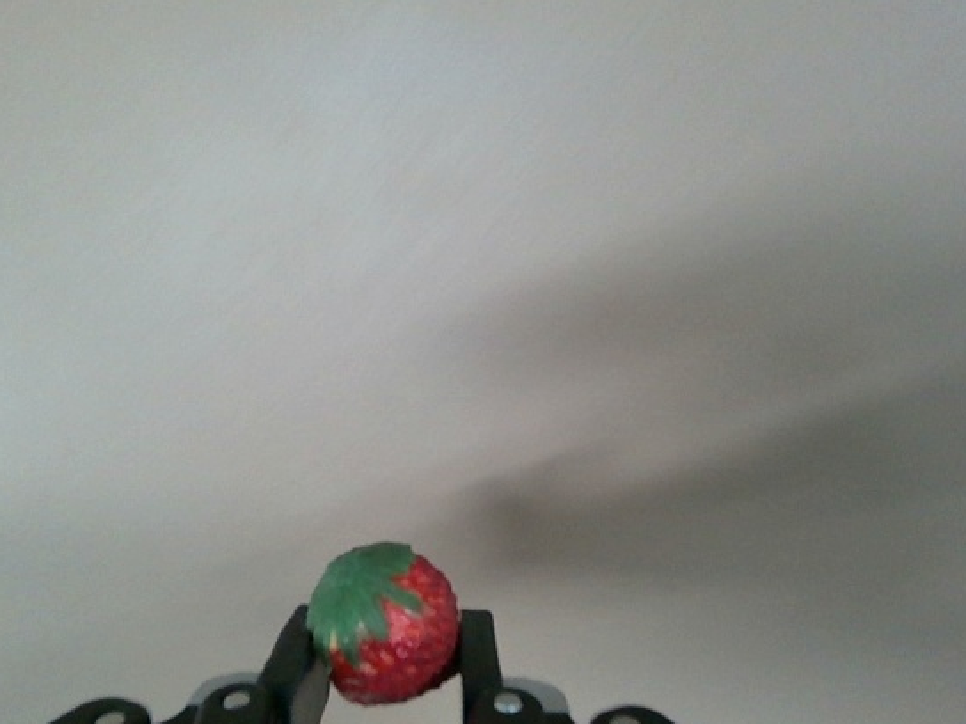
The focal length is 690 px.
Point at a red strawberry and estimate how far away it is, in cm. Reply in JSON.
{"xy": [386, 623], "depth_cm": 13.4}
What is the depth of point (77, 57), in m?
0.21
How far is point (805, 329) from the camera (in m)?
0.19
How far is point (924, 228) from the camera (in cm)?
18.0
